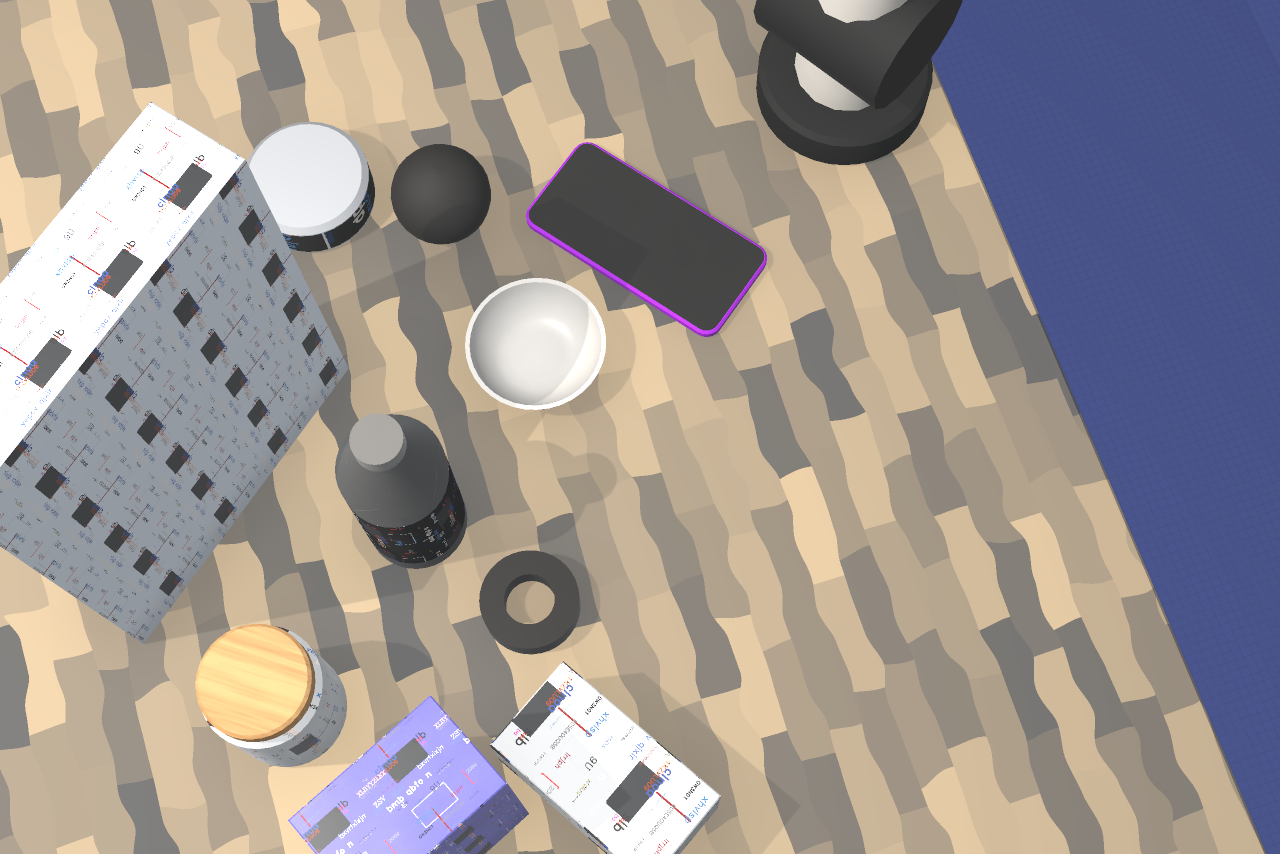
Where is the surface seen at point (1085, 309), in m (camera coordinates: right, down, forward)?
(0.498, -0.131, 1.923)

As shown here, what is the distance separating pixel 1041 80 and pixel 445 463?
4.085 feet

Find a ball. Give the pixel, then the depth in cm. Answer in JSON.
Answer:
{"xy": [440, 194], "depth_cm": 111.7}

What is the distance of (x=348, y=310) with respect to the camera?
1.160 meters

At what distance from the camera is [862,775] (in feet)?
3.476

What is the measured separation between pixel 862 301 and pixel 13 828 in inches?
25.08

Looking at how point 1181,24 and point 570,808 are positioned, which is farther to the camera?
point 1181,24

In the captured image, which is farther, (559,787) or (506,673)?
(506,673)

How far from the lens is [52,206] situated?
118.7cm

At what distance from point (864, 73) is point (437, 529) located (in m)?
0.388

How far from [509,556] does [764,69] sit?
378 millimetres

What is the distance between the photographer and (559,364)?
3.748 feet

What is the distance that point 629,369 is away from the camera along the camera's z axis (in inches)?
45.08

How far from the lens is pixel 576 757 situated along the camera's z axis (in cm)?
99.6

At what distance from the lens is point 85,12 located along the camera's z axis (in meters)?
1.235

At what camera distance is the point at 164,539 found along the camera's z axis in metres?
1.029

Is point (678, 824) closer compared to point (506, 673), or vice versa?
point (678, 824)

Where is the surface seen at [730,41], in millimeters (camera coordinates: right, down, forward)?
(64, -274, 1222)
